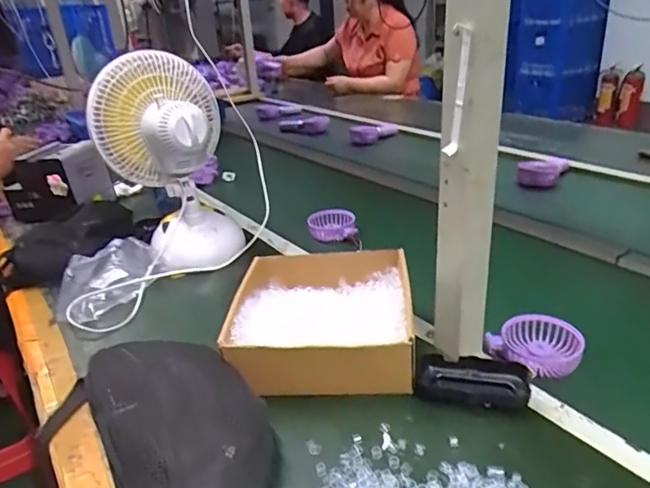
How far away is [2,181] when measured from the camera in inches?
44.11

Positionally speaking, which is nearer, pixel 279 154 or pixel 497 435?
pixel 497 435

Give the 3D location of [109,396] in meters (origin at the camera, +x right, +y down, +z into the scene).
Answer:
(-0.209, 0.148, 0.496)

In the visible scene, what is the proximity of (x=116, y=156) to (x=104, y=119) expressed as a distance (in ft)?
0.213

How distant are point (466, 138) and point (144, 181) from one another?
57.1 centimetres

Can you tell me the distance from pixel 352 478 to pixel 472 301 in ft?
0.740

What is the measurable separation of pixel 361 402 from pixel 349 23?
2189mm

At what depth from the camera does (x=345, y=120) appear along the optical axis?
5.709ft

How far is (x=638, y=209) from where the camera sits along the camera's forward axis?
3.558 ft

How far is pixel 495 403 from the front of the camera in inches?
19.98

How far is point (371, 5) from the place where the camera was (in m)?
2.314

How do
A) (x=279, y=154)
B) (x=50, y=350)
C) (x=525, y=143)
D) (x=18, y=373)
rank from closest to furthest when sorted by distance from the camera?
(x=50, y=350) → (x=18, y=373) → (x=279, y=154) → (x=525, y=143)

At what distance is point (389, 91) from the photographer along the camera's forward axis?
225.1cm

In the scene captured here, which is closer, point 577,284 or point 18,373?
point 577,284

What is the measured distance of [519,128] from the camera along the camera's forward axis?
1.560 m

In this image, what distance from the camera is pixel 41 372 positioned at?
25.28 inches

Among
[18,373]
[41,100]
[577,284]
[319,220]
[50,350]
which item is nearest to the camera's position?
[50,350]

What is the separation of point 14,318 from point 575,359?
0.775 metres

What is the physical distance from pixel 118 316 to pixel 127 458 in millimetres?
326

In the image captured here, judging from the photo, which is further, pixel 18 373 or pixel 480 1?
pixel 18 373

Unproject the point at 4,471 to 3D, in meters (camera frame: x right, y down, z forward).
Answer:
(-0.760, 0.541, 1.217)

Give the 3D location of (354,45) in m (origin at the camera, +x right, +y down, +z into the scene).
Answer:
(0.139, -0.938, 2.424)

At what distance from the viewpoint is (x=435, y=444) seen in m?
0.477
